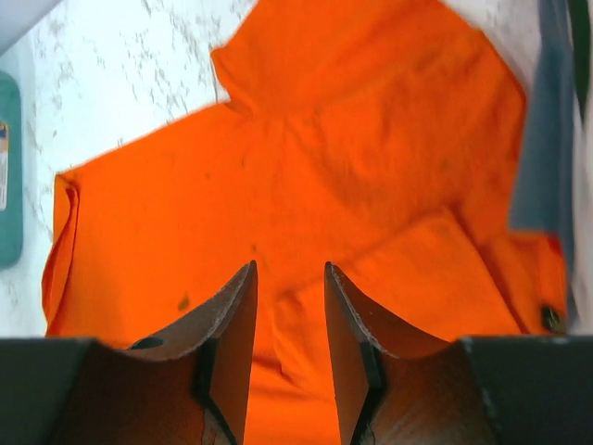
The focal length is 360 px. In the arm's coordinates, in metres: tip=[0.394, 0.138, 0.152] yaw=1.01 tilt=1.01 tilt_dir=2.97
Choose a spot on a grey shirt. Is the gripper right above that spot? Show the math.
Grey shirt: pixel (542, 139)
Spot straight below the gripper: (384, 258)
Offset right in the image: about 0.091 m
Offset up in the image: about 0.053 m
Image right, in the arm's axes = (cos(yaw), sin(yaw)) = (cos(1.01), sin(1.01)) = (0.532, 0.847)
Image up, in the arm's axes = (-sin(yaw), cos(yaw)) = (-0.847, 0.532)
Move = offset right * image right + offset up * image up = 0.091 * (0.532, 0.847) + 0.053 * (-0.847, 0.532) = (0.004, 0.105) m
Target = tip + move = (0.394, 0.138) + (0.004, 0.105) = (0.398, 0.243) m
Length of the move = sqrt(0.004^2 + 0.105^2) = 0.105 m
Lined up (within 0.02 m)? 0.105 >= 0.02, so no
